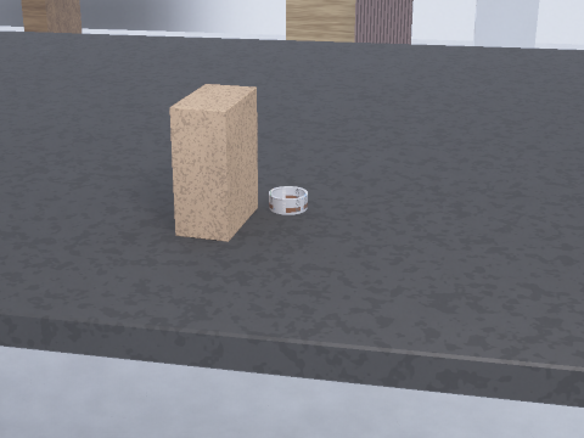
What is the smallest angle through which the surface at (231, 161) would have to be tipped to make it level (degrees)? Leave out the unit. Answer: 90
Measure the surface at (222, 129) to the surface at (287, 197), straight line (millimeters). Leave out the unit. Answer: 145
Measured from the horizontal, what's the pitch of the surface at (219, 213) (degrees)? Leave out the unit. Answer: 90
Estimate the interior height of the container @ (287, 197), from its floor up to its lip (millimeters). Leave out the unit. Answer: 11
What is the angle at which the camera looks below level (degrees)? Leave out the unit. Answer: 22
